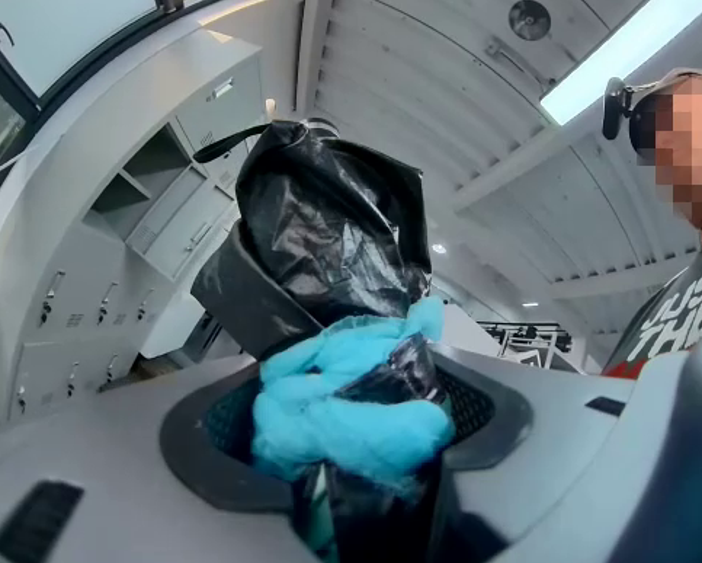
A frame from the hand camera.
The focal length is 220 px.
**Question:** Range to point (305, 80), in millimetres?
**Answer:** 1423 millimetres

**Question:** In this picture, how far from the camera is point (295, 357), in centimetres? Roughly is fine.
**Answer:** 9 centimetres

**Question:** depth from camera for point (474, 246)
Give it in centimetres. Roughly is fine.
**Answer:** 255 centimetres

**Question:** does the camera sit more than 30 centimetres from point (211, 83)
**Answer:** Yes

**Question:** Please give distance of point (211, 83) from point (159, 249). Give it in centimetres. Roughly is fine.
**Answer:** 65 centimetres

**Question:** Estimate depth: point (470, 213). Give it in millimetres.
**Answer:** 2132 millimetres

